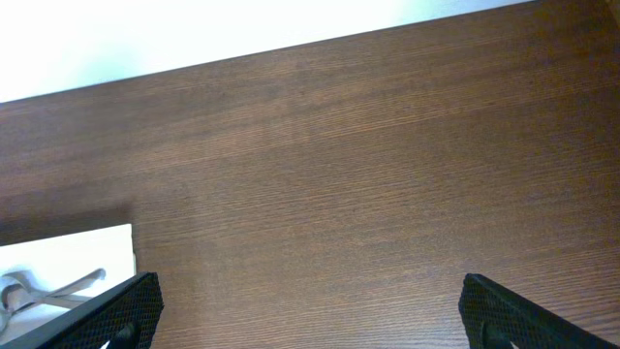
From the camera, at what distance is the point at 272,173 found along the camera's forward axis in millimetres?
405

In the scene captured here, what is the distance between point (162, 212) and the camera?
0.403 meters

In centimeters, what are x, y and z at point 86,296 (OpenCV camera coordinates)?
(-26.9, 15.0, 38.0)

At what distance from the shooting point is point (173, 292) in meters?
0.377

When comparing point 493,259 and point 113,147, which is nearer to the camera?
point 493,259

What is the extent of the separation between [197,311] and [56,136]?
1.062ft

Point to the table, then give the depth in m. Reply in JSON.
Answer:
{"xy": [338, 174], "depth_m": 0.397}

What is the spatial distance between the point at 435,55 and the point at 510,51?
0.099m

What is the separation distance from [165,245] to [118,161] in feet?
0.452

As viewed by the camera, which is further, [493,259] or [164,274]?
[164,274]

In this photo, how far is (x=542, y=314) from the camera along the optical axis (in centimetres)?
6.7

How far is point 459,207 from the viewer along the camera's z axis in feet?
1.228

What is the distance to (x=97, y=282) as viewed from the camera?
383 mm

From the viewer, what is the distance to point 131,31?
1.246 feet

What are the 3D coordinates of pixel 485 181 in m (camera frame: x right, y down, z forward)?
(0.217, 0.010, 0.379)

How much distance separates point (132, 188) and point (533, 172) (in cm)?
50.8

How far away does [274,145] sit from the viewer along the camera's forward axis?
0.414 m

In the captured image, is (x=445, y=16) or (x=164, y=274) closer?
(x=164, y=274)
